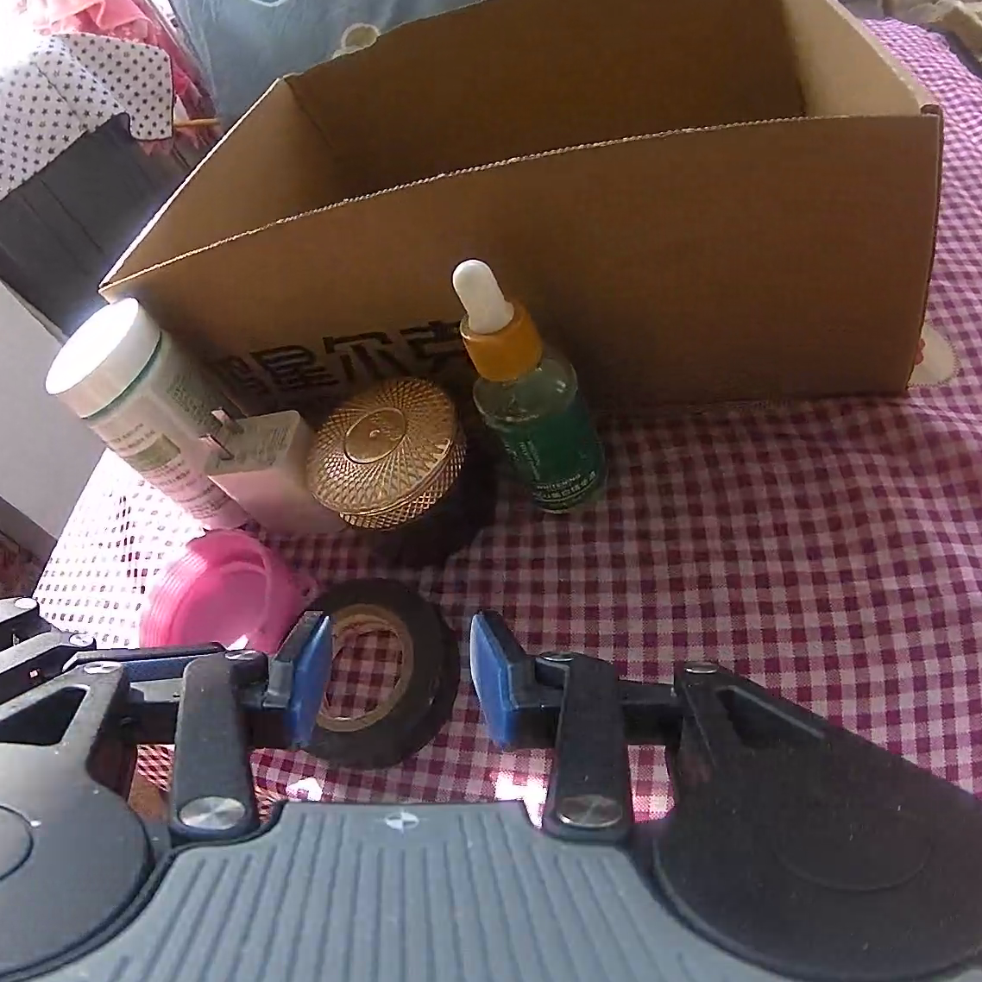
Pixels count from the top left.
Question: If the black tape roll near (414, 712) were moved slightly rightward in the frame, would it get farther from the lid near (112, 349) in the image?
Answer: yes

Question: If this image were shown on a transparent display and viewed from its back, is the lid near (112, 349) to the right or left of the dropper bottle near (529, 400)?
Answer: right

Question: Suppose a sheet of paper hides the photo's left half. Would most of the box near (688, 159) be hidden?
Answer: no

